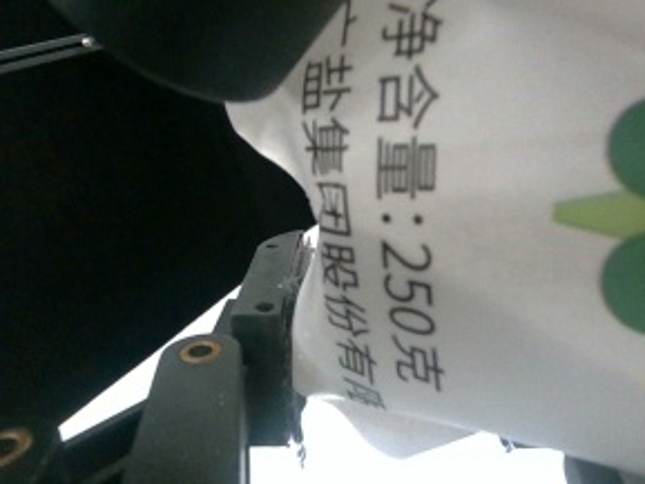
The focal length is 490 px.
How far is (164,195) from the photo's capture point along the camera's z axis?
1.038 meters

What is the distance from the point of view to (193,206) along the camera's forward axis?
1089mm

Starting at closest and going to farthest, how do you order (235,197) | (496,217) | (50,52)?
(496,217) < (50,52) < (235,197)

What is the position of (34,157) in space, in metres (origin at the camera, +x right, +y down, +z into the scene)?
(-0.511, -0.151, 0.877)

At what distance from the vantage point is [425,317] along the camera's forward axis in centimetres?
6.3

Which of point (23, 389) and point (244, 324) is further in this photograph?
point (23, 389)

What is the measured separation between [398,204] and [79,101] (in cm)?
101.1

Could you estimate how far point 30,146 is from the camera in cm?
87.1

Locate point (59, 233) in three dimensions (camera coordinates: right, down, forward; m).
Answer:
(-0.485, -0.016, 0.910)

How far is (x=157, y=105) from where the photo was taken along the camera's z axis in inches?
40.14

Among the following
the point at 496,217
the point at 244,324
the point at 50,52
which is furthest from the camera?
the point at 50,52

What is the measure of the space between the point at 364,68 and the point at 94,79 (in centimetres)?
101.9

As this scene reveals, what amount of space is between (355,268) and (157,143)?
1037 mm

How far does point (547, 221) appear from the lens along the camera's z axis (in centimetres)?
5.3

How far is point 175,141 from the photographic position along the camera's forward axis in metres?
1.050

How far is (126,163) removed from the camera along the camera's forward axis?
982 mm

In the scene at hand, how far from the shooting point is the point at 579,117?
2.03 inches

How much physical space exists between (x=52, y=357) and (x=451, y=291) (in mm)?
1023

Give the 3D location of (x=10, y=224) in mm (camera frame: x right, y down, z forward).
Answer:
(-542, -31, 859)

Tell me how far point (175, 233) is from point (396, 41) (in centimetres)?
105.3

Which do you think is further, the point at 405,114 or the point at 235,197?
the point at 235,197

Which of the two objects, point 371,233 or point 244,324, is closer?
point 371,233

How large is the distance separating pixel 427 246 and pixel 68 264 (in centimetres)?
99.2
